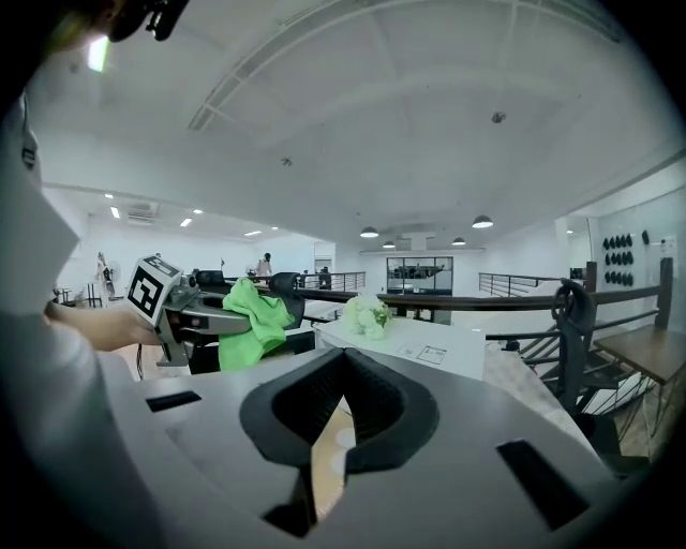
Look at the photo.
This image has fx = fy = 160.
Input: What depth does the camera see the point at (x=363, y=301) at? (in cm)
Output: 41.6 centimeters
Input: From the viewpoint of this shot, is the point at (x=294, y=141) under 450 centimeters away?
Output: yes
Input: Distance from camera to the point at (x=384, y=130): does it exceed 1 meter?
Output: yes
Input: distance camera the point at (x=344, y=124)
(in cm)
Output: 225.2 centimeters
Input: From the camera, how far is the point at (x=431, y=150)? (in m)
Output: 2.594 meters
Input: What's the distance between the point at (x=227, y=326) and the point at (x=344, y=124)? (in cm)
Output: 331.7 centimeters
